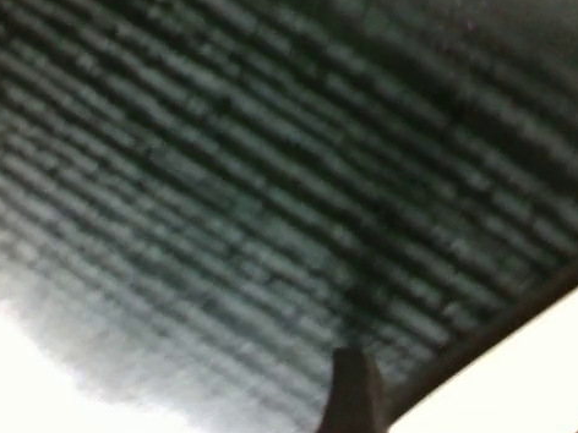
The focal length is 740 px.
### I want to know how far the spot at column 309, row 38 is from the camera.
[A] 26.4cm
[B] 12.9cm
B

### Range to the spot at column 554, row 393?
[A] 6.4cm
[B] 1.4cm
[C] 13.8cm
[D] 2.9cm
C

### What distance is the spot at column 469, row 190 from the camera at?
[A] 6.5cm
[B] 13.4cm
[C] 3.1cm
B

### Determine whether the spot at column 491, row 143 is located at a distance greater than 9cm from the camera.
[A] No
[B] Yes
B

### What's the distance to the spot at column 119, row 275 from the camera position?
[A] 6.7cm
[B] 13.9cm
[C] 3.3cm
[D] 1.6cm
B

